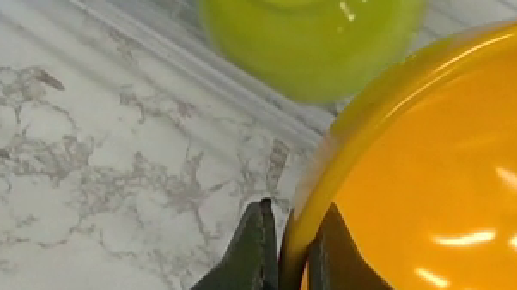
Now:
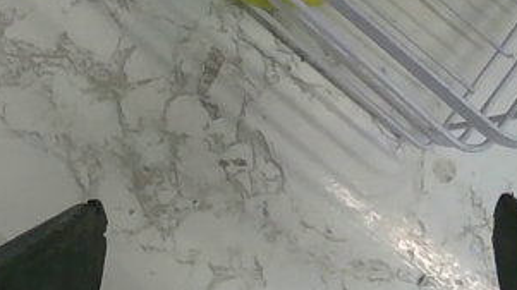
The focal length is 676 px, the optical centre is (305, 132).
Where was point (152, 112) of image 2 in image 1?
[227, 216]
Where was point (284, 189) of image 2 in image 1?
hidden
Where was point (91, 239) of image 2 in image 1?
on the gripper
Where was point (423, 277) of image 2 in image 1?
out of view
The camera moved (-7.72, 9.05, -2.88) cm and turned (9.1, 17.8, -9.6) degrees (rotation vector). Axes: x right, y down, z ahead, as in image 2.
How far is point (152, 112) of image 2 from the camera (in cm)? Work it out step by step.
In image 1: (227, 216)
Lens distortion: small
With the camera's turn undone = (227, 216) rotated by (-9.1, -17.8, 9.6) degrees = (-33, 307)
Disparity in y = 307 − 112 = 195 px
Pixels from centre = 307 − 132 = 175 px
Depth = (focal length × move down − pixels from centre × move ahead) / disparity = (676 × 9.05 − 175 × (-2.88)) / 195 = (6117.8 − (-504)) / 195 = 6621.8 / 195 = 34.0 cm
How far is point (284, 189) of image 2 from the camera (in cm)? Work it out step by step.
In image 1: hidden, so can't triangulate
Depth by eye ≈ 34.2 cm
